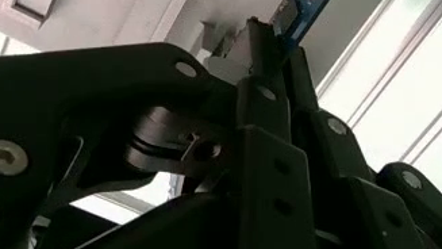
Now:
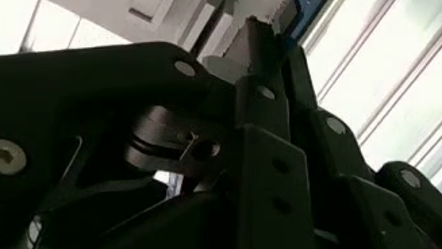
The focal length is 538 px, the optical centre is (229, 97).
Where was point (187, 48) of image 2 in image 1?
hidden
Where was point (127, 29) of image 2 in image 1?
hidden
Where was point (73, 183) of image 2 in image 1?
on the gripper
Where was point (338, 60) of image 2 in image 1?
[356, 106]
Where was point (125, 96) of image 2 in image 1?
on the gripper
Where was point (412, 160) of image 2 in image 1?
out of view
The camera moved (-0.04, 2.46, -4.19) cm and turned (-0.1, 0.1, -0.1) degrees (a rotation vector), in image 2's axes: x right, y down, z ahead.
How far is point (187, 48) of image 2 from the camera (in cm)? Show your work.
In image 1: hidden, so can't triangulate
Depth by eye ~ 26.8 cm
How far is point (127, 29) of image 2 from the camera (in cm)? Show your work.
In image 1: hidden, so can't triangulate
Depth by eye ~ 28.7 cm
